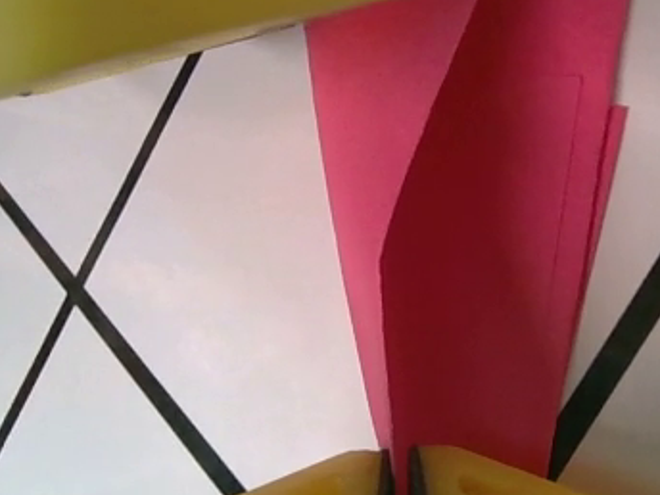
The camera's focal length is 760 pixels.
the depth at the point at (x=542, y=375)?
9.2 centimetres.
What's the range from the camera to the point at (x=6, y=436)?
16.8 centimetres.
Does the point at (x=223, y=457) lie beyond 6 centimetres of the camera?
Yes.
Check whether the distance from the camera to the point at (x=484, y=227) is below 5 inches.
Yes.
